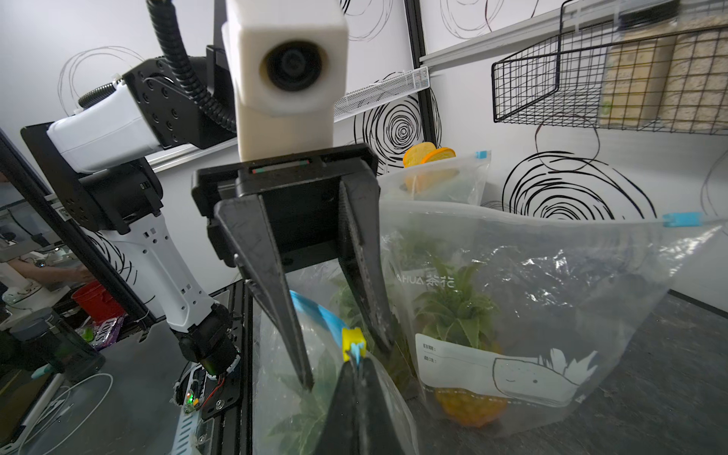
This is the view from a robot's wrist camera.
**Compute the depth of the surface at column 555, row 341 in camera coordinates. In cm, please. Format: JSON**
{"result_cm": 21.8}

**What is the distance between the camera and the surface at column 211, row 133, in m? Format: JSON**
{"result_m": 0.198}

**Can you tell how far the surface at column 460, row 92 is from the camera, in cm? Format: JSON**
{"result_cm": 70.6}

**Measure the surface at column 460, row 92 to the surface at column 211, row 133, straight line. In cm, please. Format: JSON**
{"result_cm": 70.7}

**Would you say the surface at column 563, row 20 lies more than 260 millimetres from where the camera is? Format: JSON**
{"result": true}

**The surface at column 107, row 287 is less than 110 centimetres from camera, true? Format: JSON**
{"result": true}

